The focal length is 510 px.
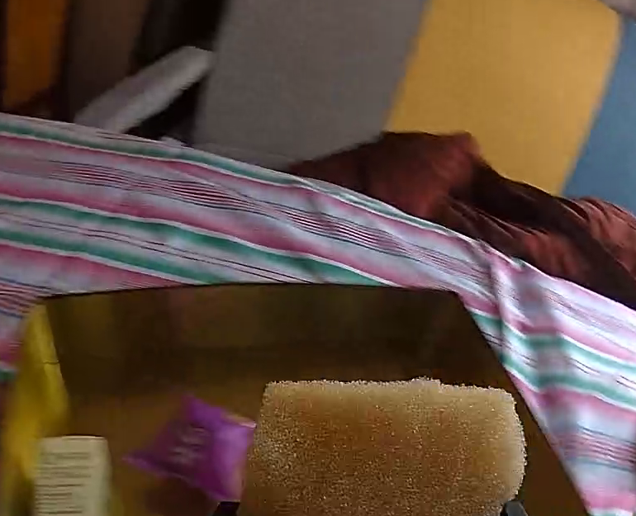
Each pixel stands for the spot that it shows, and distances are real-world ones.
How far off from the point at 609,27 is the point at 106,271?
104.4 cm

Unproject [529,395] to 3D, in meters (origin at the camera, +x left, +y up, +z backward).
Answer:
(-0.167, -0.104, -0.367)

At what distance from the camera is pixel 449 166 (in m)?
0.641

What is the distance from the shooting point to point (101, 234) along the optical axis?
0.402 meters

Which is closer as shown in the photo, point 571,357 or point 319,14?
point 571,357

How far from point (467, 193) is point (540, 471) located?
468 millimetres

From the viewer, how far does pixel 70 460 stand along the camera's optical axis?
0.207 m

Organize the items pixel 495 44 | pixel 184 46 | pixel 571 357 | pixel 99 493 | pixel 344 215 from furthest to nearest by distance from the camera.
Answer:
pixel 184 46, pixel 495 44, pixel 344 215, pixel 571 357, pixel 99 493

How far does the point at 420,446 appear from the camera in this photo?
10.8cm

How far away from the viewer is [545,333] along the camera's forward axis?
0.433 metres

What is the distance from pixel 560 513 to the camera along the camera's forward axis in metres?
0.233

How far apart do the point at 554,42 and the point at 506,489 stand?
103.3cm

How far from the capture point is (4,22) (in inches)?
34.30

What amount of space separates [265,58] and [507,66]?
1.546 feet

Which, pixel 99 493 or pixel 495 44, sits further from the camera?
pixel 495 44

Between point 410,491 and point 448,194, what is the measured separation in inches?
22.91

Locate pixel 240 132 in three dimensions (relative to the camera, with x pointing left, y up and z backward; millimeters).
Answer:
(161, 265, -1032)

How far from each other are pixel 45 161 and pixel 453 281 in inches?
17.06

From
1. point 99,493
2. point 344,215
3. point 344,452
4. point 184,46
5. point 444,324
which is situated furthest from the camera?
point 184,46

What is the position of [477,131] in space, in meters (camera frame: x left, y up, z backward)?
(-0.311, 0.266, -0.973)

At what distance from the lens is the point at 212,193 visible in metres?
0.483

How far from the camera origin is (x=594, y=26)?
0.877 m

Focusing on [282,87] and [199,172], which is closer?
[199,172]
